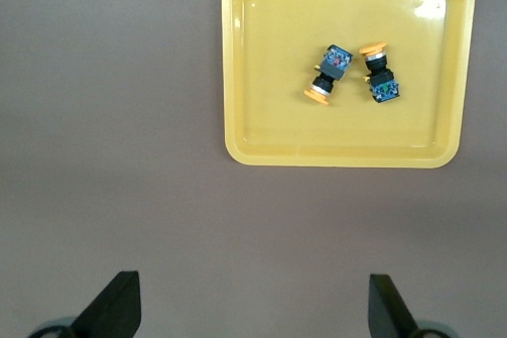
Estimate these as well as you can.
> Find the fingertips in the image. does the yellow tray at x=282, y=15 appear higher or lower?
higher
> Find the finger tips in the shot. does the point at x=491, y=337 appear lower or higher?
lower
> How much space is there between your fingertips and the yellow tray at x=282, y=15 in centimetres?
45.0 centimetres
